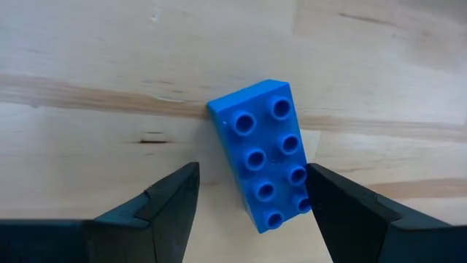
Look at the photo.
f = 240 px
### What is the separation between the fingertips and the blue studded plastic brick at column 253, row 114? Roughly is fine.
Estimated at 3 centimetres.

